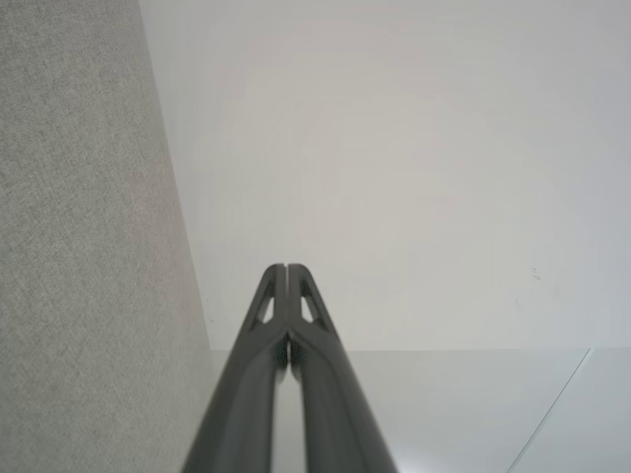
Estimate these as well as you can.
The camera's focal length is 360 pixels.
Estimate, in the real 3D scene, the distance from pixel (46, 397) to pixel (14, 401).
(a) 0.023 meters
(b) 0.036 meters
a
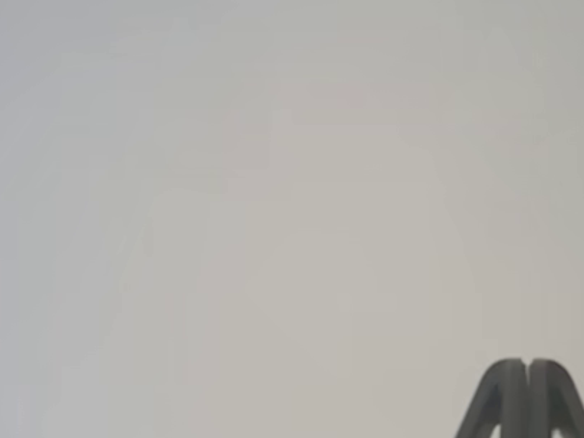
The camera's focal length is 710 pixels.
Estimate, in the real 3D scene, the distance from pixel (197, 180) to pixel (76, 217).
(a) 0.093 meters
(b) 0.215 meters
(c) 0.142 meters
a
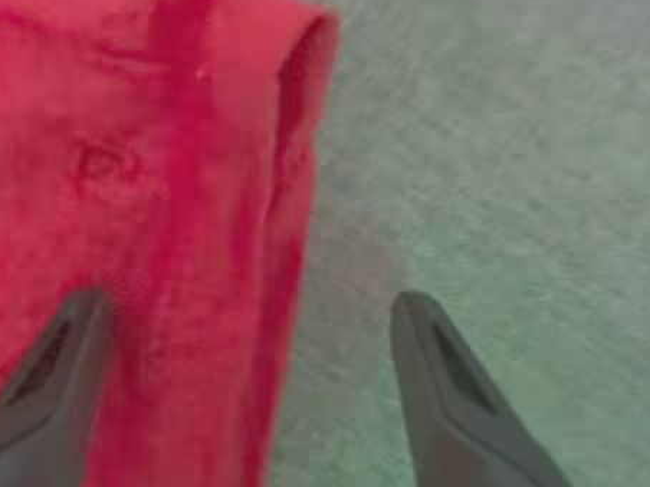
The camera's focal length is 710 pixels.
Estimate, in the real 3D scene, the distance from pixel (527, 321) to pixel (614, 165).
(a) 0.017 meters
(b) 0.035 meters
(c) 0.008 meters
b
